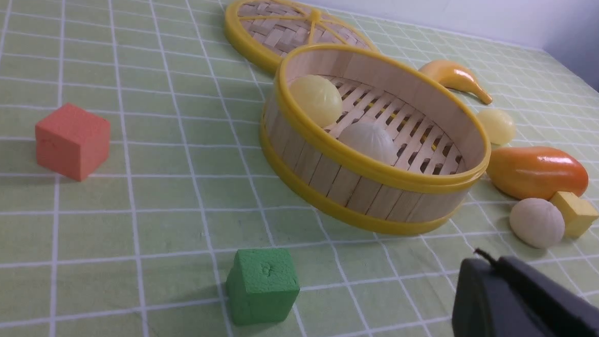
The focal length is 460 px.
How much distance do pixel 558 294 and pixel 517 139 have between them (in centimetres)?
62.7

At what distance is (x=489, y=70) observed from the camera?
0.86 meters

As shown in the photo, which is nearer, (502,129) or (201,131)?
(201,131)

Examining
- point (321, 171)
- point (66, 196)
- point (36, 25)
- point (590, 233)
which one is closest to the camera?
point (66, 196)

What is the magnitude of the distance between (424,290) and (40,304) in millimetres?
262

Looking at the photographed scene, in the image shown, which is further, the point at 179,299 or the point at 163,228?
the point at 163,228

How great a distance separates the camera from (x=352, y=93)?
527 mm

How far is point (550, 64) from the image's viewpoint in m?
1.05

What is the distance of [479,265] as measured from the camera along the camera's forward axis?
0.354 ft

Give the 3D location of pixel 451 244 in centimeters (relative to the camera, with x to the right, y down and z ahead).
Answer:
(13.7, 6.9, 41.3)

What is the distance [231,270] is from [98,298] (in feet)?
0.25

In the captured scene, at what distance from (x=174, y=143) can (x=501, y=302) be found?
341 millimetres

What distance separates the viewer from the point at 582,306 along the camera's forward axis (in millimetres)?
91

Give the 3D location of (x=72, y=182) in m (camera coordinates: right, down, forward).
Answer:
(-0.159, 0.010, 0.330)

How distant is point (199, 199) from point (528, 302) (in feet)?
0.95

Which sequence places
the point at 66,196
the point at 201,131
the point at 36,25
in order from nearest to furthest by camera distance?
the point at 66,196, the point at 201,131, the point at 36,25

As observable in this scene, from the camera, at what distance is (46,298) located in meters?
0.26

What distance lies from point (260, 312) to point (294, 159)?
0.480ft

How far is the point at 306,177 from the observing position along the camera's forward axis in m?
0.39

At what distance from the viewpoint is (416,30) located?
35.10 inches

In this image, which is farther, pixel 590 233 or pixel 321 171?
pixel 590 233

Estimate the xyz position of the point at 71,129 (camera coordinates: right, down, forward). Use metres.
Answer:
(-0.154, -0.026, 0.318)

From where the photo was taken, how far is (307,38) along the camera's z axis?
1.942ft
